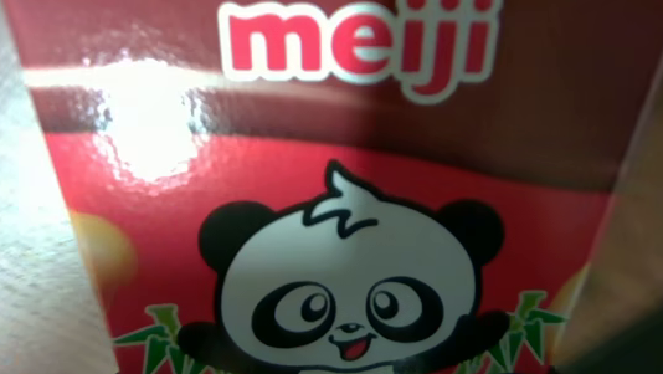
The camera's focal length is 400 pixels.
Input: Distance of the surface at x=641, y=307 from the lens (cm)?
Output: 16.3 cm
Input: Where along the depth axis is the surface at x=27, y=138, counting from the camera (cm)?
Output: 10.7 cm
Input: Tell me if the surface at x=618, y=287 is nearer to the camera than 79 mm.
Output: No
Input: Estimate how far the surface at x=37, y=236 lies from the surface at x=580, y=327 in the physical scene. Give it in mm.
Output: 202 mm
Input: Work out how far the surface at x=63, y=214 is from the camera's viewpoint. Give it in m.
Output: 0.118 m
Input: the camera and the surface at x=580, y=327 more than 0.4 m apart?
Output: No
